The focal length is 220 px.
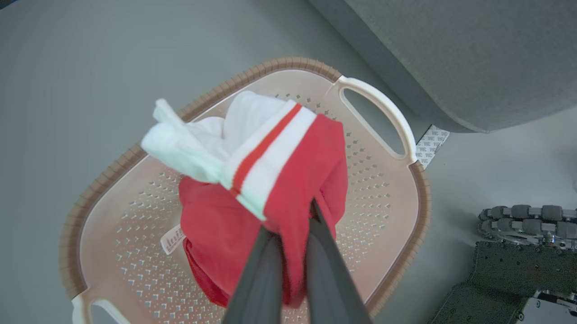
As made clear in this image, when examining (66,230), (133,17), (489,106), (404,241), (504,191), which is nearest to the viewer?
(66,230)

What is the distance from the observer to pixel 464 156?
42.9 centimetres

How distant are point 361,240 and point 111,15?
519mm

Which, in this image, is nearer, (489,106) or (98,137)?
(489,106)

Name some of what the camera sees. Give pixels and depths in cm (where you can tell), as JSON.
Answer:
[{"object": "small white label", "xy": [172, 239]}, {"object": "white handle", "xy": [383, 113]}, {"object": "basket", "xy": [378, 198], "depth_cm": 25.6}, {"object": "grey floor", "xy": [90, 67], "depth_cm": 32.2}]

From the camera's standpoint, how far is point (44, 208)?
0.911 ft

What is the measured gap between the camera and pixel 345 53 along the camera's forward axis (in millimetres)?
387

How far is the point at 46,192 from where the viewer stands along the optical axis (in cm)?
28.1

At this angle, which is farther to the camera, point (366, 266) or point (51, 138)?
point (51, 138)

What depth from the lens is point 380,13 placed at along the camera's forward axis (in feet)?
0.822

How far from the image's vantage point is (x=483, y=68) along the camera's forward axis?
222 millimetres

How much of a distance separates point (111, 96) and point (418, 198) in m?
0.438

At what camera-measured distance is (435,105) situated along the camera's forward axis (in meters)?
0.287

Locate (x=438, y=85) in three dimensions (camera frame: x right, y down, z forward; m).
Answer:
(0.187, -0.109, 0.267)

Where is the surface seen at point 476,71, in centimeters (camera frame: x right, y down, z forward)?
(20.5, -11.0, 22.8)

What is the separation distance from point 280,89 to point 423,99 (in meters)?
0.201

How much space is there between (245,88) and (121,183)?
0.141 meters

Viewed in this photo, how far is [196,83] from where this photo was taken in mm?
356
